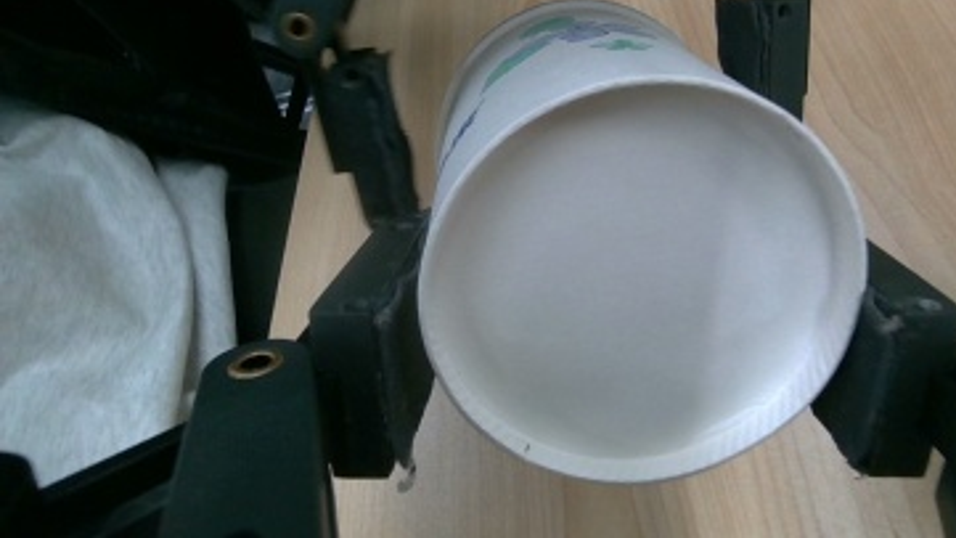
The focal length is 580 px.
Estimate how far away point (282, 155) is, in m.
0.347
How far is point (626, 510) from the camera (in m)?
0.174
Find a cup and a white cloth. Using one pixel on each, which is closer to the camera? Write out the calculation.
Cup: pixel (642, 284), depth: about 7.1 cm
White cloth: pixel (115, 250), depth: about 26.3 cm
Comparison: 7.1 < 26.3
Closer: cup
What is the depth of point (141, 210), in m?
0.275
